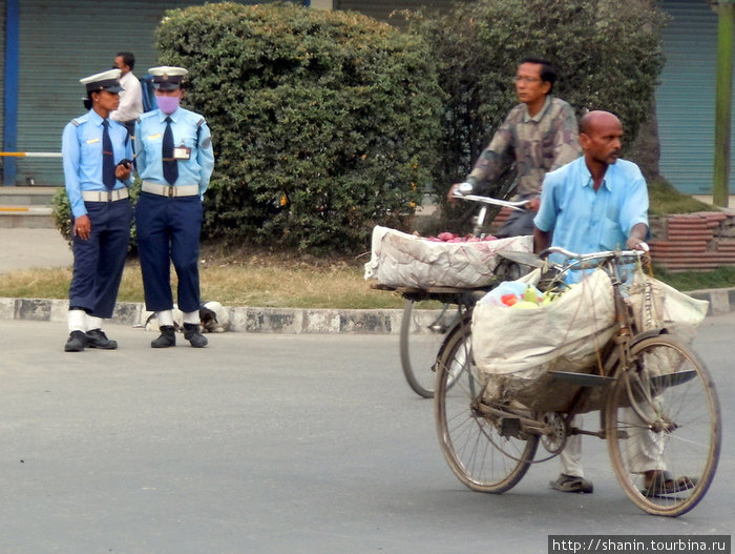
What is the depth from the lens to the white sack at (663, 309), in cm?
1004.7
